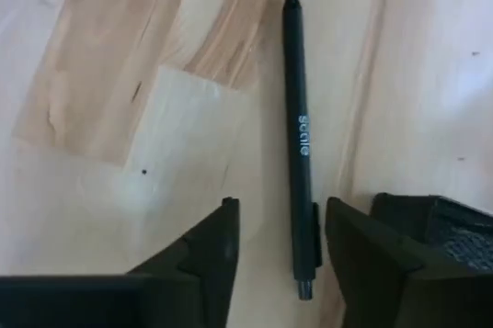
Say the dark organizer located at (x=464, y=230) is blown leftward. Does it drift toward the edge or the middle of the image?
the middle
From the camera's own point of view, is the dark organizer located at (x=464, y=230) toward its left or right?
right
